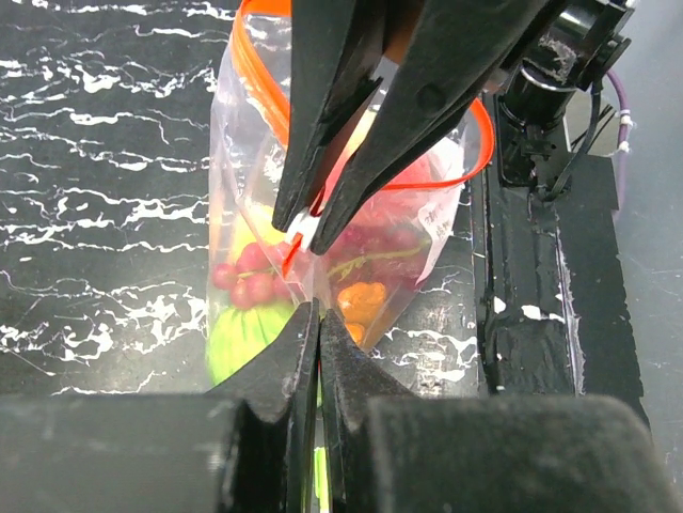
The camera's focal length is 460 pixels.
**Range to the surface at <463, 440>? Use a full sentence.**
Measured from the camera, the surface at <463, 440> is 3.2 centimetres away.

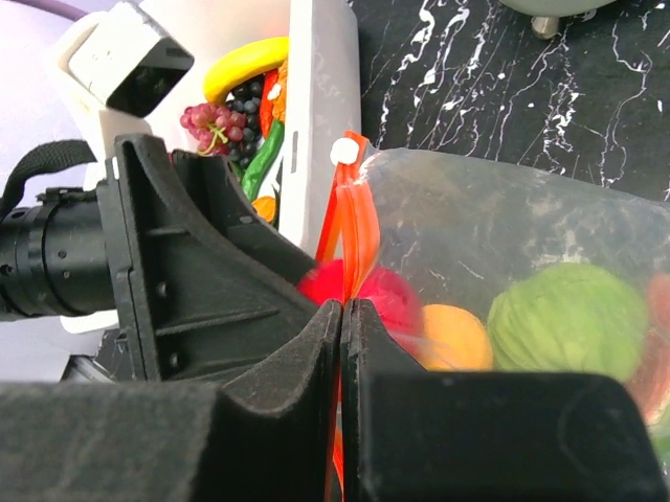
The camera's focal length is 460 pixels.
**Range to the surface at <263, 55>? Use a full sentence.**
Measured from the camera, the surface at <263, 55> is 56.4 centimetres away.

